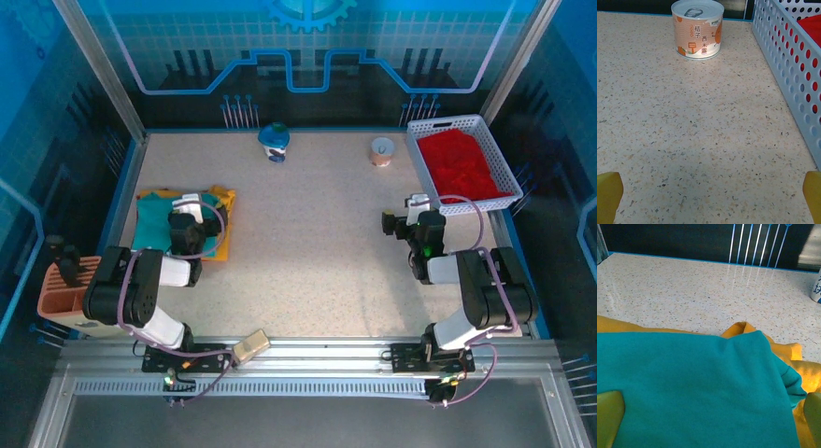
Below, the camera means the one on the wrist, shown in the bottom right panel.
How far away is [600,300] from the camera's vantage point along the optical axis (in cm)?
28.4

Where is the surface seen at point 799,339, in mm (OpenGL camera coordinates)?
(124, -5, -248)

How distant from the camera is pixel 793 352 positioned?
148mm

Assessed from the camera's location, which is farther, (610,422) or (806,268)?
(806,268)

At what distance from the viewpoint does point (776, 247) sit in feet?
1.317

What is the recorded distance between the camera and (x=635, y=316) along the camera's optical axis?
0.859 ft

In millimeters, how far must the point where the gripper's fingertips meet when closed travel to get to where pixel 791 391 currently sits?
41

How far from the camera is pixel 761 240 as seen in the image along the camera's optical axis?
39.5 cm

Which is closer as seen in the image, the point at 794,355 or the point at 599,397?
the point at 599,397

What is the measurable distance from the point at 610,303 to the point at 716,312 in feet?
0.541

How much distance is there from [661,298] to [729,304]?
0.112 metres

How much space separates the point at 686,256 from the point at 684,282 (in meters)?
0.138

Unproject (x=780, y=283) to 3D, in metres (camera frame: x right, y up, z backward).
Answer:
(0.142, 0.104, -0.356)

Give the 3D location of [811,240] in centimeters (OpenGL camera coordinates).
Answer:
(21.9, 20.6, -38.5)

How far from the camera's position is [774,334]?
0.251 metres

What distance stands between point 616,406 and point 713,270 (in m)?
0.346

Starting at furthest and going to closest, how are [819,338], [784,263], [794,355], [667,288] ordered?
[784,263]
[667,288]
[819,338]
[794,355]

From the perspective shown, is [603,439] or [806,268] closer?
[603,439]

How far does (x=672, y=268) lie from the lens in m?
0.374

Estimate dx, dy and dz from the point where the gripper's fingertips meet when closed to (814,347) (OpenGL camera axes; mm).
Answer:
(138, 19, -145)

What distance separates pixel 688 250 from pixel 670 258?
49 mm

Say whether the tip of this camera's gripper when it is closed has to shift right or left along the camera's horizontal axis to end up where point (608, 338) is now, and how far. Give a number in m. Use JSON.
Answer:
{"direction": "left", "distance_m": 0.054}

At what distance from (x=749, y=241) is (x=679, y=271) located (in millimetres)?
172

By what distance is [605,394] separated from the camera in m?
0.086

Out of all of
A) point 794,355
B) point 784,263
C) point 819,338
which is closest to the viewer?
point 794,355

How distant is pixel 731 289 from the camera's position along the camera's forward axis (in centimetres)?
33.0
